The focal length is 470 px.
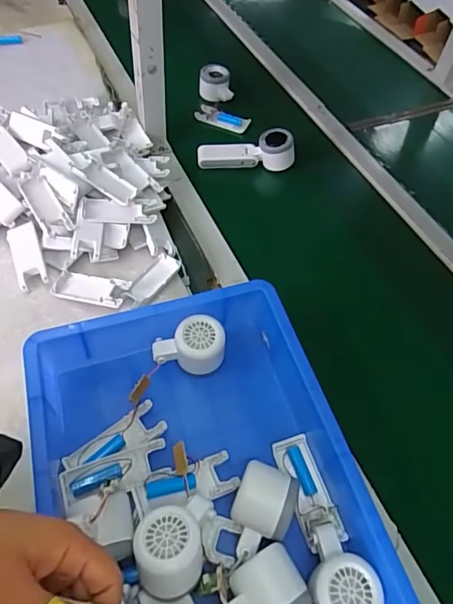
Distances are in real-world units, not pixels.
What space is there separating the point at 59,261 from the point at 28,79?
18.57 inches

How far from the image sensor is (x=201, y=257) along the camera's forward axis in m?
0.687

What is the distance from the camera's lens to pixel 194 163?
823 mm

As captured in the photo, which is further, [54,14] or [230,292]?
[54,14]

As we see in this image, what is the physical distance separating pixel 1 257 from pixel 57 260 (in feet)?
0.250

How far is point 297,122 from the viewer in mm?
898

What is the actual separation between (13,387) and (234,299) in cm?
27.1

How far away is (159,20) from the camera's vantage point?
0.648 metres

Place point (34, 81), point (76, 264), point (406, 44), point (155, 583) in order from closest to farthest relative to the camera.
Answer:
1. point (155, 583)
2. point (76, 264)
3. point (34, 81)
4. point (406, 44)

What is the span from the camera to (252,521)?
0.471 meters

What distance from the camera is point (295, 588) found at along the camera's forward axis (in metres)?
0.435

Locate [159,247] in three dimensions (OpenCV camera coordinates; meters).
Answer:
(-0.098, -0.084, 0.683)

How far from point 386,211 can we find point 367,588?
53.7 centimetres

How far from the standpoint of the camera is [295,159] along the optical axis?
0.807 m

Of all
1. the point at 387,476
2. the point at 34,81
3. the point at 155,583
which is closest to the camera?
the point at 155,583

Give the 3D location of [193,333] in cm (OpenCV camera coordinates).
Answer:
(-3.8, 3.3, 55.3)

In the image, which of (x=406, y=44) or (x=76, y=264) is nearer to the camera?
(x=76, y=264)

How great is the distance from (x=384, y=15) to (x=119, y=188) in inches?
40.23

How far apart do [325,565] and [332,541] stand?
24 mm

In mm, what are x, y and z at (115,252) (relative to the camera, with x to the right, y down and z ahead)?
(-159, -75, 670)

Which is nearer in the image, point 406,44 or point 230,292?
point 230,292

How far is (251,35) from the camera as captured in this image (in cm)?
105.1

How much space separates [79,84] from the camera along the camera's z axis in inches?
34.25
